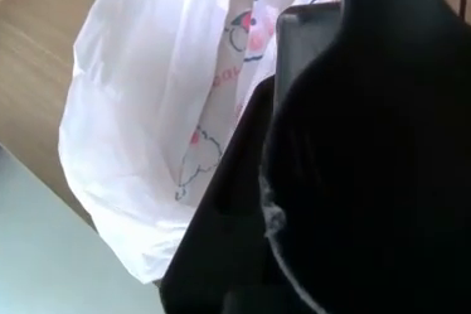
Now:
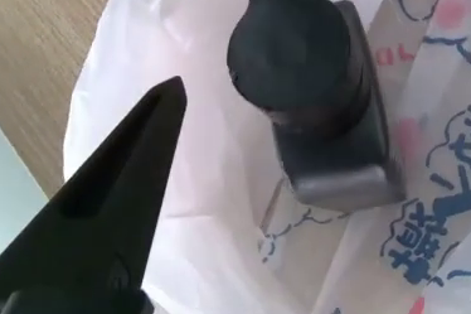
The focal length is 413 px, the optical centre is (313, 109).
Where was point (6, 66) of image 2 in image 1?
[29, 134]
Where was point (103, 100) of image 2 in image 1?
[75, 127]
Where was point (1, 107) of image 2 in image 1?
[31, 159]
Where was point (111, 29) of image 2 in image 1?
[75, 95]
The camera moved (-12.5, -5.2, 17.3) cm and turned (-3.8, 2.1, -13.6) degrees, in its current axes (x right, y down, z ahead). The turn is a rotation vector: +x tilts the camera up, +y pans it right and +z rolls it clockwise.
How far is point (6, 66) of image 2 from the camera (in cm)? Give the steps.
In image 1: (29, 134)
Lens distortion: small
With the camera's turn undone = (29, 134) rotated by (3.8, -2.1, 13.6) degrees = (11, 36)
Shift in y = 36 - 66 = -30 px
Pixels from centre = 36 - 109 = -73 px
Depth = (focal length * move down - pixels from centre * move ahead) / shift = (413 * (-5.2) - (-73) * 17.3) / (-30) = (-2147.6 - (-1262.9)) / (-30) = -884.7 / (-30) = 29.5 cm
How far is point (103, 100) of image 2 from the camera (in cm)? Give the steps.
In image 1: (75, 127)
Lens distortion: small
With the camera's turn undone = (75, 127) rotated by (3.8, -2.1, 13.6) degrees = (59, 40)
Shift in y = 40 - 100 = -60 px
Pixels from centre = 40 - 109 = -69 px
Depth = (focal length * move down - pixels from centre * move ahead) / shift = (413 * (-5.2) - (-69) * 17.3) / (-60) = (-2147.6 - (-1193.7)) / (-60) = -953.9 / (-60) = 15.9 cm
